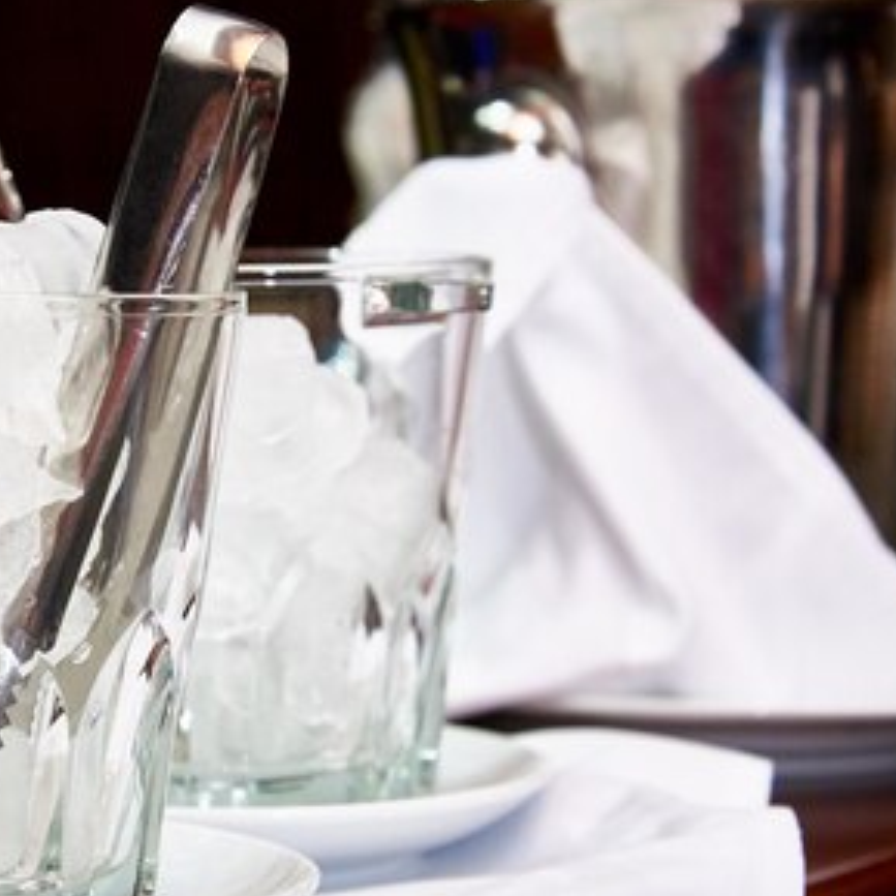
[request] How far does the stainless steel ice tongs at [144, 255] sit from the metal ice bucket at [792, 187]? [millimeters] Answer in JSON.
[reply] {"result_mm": 461}
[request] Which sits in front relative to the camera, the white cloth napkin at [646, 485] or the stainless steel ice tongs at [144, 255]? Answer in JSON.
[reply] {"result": "stainless steel ice tongs"}
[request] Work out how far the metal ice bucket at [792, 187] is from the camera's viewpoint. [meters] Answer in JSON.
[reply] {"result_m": 1.240}
